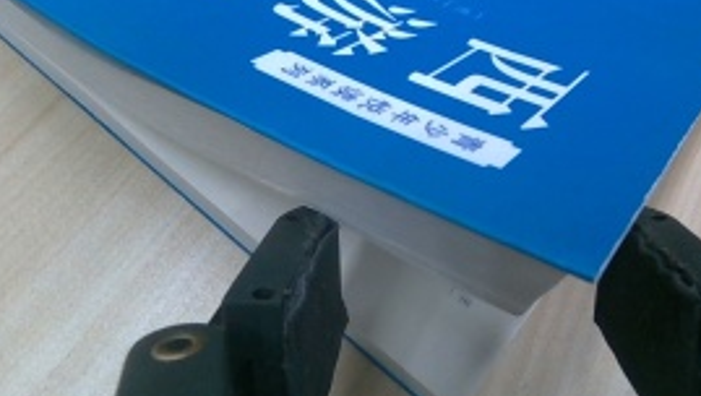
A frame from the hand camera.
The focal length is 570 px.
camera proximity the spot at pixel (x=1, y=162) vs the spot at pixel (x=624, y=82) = The spot at pixel (x=624, y=82)
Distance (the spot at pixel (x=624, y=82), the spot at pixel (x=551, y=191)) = 31 mm
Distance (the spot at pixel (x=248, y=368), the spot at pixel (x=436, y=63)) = 54 mm
